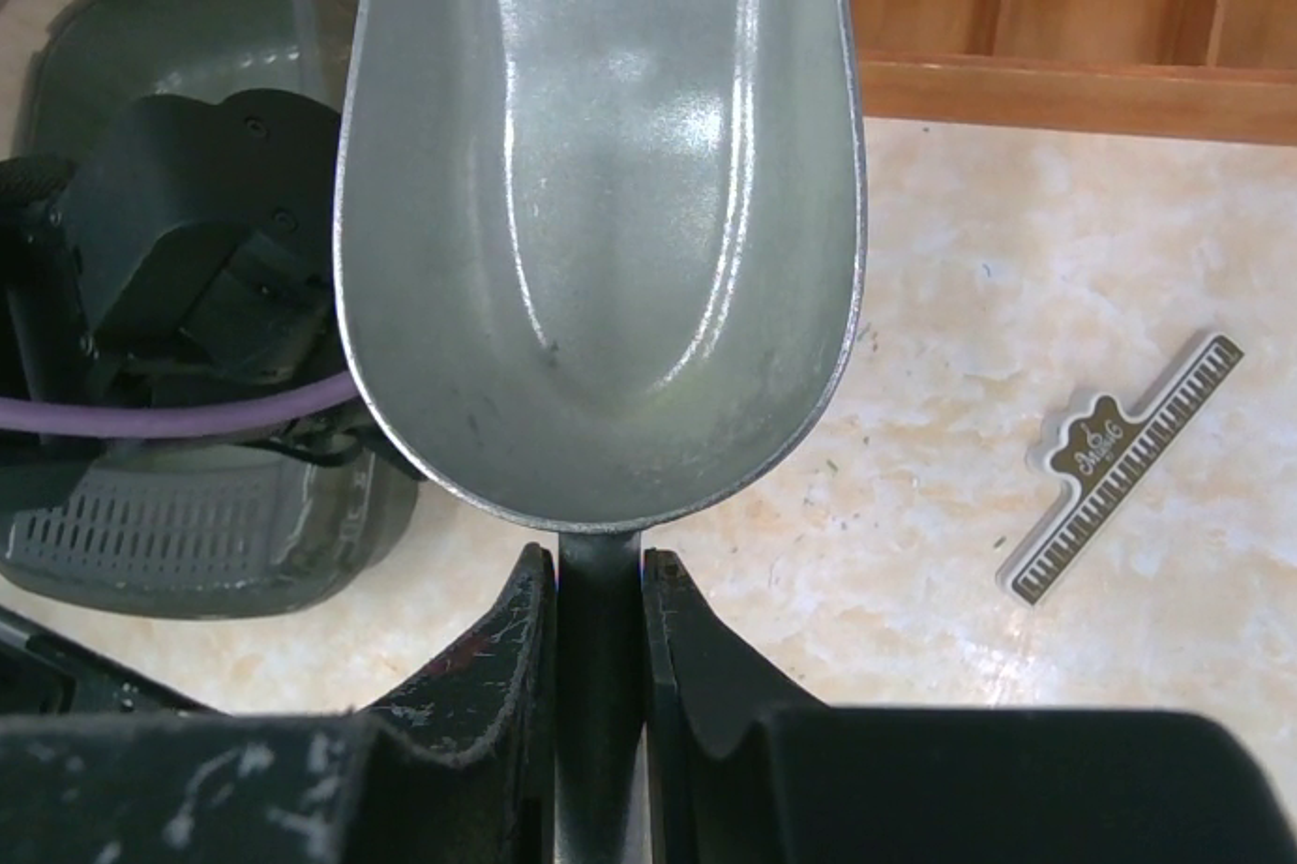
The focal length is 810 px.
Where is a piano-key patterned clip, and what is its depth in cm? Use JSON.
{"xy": [1114, 441], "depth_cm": 35.8}
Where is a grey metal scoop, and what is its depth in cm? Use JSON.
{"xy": [600, 214], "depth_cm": 15.5}
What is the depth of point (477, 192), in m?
0.15
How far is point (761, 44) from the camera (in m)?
0.14
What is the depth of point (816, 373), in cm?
13.2
